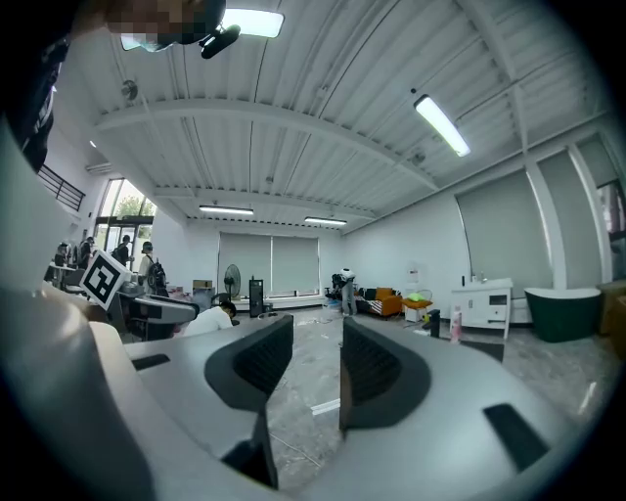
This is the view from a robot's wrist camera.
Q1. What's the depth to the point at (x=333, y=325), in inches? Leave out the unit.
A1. 118.5

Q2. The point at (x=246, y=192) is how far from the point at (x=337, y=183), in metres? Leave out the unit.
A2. 1.825

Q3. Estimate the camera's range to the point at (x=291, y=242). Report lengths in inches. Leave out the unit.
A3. 202.2

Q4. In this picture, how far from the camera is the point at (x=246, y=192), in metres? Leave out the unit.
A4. 2.762

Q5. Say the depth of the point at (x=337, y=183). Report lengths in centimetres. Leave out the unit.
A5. 265.2

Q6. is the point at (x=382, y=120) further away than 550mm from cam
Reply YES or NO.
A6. YES

